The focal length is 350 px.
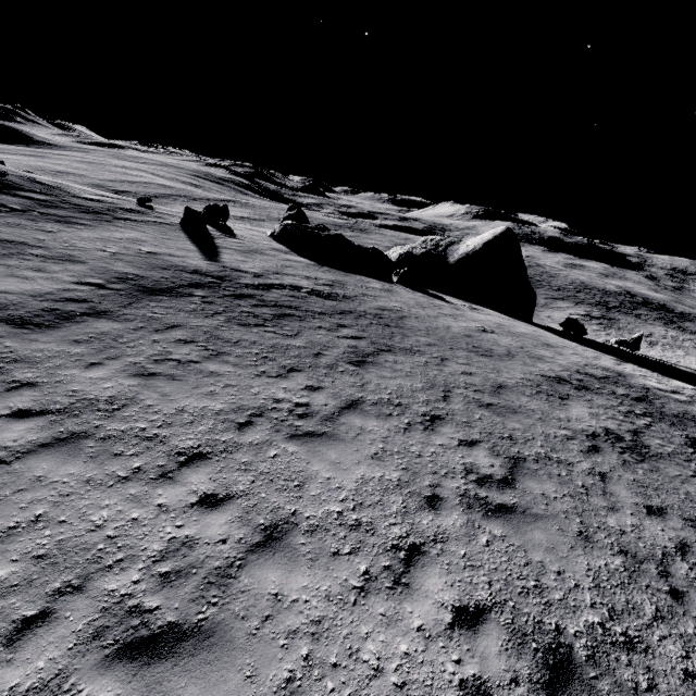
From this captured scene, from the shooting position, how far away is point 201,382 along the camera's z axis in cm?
855

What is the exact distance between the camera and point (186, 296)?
1309cm

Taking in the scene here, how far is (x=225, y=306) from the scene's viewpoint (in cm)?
1304

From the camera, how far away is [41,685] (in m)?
3.40

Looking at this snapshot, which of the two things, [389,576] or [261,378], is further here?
[261,378]

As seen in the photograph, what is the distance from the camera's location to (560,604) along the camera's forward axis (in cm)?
525

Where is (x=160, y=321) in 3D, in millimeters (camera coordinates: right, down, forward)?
(-5900, -838, 10945)

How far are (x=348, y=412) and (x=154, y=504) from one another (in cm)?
450

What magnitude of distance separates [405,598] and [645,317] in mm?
72447

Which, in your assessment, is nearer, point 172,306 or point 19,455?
point 19,455

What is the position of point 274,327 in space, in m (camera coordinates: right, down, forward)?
(-2.58, -0.71, 12.23)

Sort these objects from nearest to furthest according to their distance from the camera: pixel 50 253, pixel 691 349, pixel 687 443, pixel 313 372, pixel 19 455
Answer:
pixel 19 455
pixel 313 372
pixel 687 443
pixel 50 253
pixel 691 349

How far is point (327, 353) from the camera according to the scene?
11289mm

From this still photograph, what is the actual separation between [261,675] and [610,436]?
1078 centimetres

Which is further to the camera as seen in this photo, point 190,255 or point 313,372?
point 190,255

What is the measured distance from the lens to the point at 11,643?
3.63 meters

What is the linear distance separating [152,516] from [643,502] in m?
9.93

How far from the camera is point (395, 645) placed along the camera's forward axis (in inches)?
170

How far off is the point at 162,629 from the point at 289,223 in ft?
89.9

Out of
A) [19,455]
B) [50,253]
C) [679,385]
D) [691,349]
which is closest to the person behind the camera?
[19,455]

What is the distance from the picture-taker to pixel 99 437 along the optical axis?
249 inches

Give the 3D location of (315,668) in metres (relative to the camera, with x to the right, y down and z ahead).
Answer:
(-0.36, 3.64, 3.95)

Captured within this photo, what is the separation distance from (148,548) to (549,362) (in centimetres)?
1546
